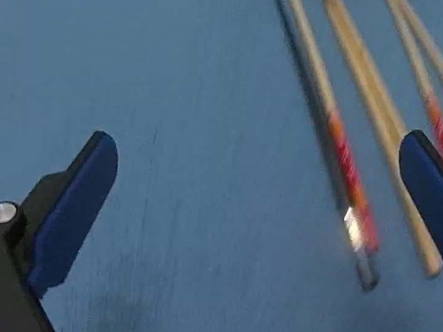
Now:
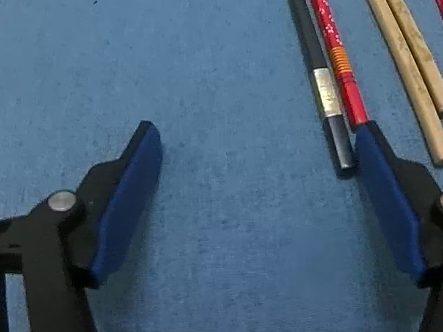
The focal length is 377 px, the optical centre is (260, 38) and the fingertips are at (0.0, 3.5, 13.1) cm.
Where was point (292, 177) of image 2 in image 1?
[320, 294]
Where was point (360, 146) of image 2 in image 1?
[379, 266]
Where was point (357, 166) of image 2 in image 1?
[377, 281]
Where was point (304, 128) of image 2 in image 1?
[334, 255]
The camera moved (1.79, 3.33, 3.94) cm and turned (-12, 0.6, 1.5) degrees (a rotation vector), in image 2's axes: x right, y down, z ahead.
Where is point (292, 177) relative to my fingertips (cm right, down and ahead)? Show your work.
Match in image 1: (320, 294)
Lens distortion: too large to triangulate
Depth by eye ≈ 11.7 cm
Right of the camera ≈ 1.1 cm
Down from the camera ≈ 4.6 cm
From the fingertips = (right, down, depth) - fingertips = (1.1, 4.6, 11.7) - (0.0, 3.5, 13.1) = (1.1, 1.1, -1.4) cm
Between the fingers? yes
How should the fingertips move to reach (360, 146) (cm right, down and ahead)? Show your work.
Match in image 1: (379, 266)
Lens distortion: too large to triangulate
Depth by eye ≈ 11.2 cm
Right of the camera ≈ 3.2 cm
Down from the camera ≈ 3.4 cm
From the fingertips = (right, down, depth) - fingertips = (3.2, 3.4, 11.2) - (0.0, 3.5, 13.1) = (3.2, -0.1, -1.9) cm
Between the fingers? maybe
